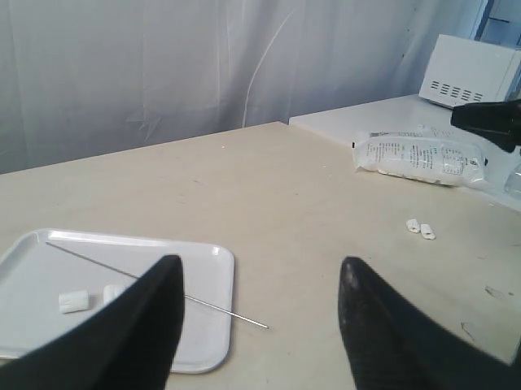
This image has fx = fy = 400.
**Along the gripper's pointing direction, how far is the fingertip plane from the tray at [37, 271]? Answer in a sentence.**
The tray is 283mm ahead.

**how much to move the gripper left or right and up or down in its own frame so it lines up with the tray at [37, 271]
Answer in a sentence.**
Move 249mm left and 185mm down.

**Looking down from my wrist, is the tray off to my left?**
Yes.

